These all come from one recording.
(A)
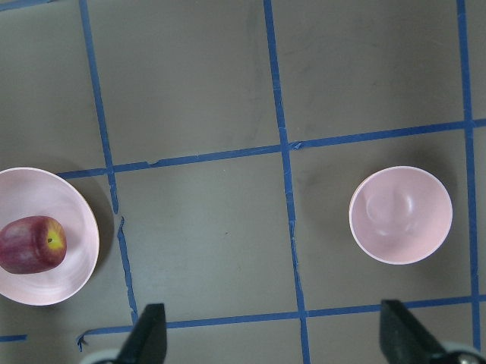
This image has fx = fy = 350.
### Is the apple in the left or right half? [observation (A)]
left

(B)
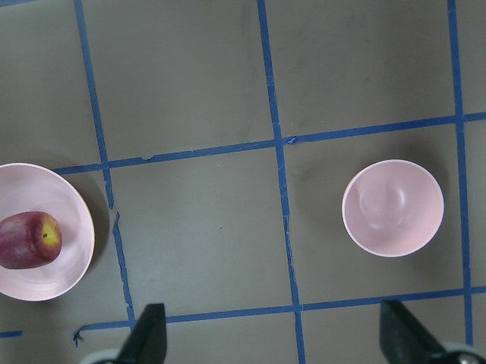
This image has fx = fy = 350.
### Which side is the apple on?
left

